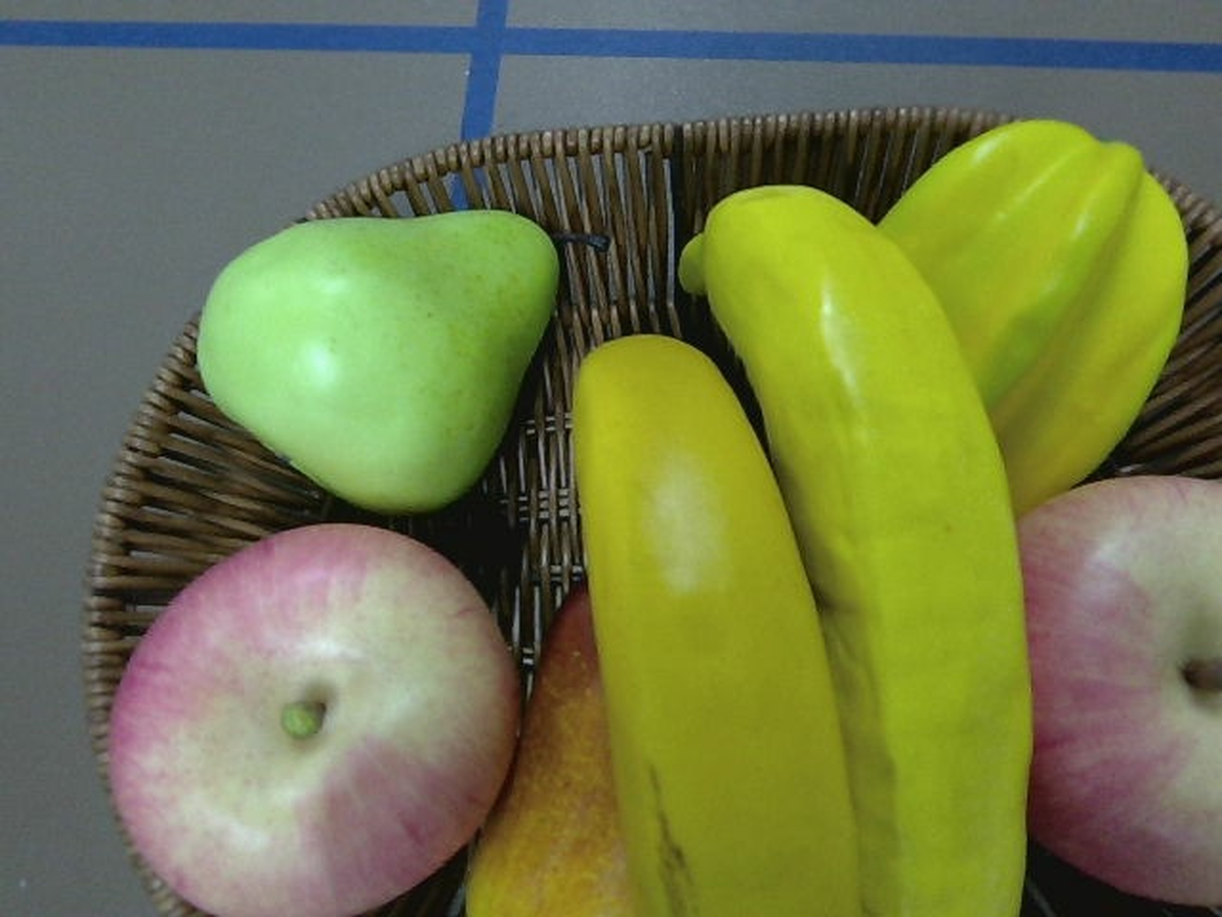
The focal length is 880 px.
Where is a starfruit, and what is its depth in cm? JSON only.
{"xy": [1053, 287], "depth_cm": 17.8}
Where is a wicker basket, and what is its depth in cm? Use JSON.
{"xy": [172, 514], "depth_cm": 23.0}
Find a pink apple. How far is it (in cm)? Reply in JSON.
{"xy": [308, 719], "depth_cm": 16.9}
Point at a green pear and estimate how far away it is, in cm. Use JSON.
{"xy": [380, 344], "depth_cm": 18.8}
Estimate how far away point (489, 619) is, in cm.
19.3
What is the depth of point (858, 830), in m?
0.152
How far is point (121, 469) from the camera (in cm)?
22.3
